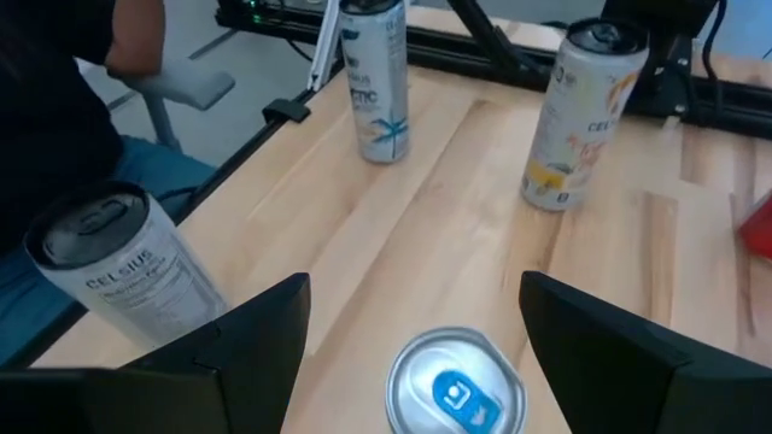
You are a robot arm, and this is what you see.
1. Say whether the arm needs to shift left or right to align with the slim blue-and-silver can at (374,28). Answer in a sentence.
From the hand's current position, the slim blue-and-silver can at (374,28) is to the left.
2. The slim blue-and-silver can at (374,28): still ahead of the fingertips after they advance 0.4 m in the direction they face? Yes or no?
no
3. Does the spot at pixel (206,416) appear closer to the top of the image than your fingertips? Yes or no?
No.
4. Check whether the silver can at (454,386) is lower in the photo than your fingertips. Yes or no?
Yes.
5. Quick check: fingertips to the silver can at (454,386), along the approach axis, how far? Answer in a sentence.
Counting only the direction the gripper points, the silver can at (454,386) is ahead of the jaw tips by 1.9 cm.
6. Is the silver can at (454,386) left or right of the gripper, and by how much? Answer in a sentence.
For the fingers to line up with the silver can at (454,386), the hand should shift 1.6 cm to the right.
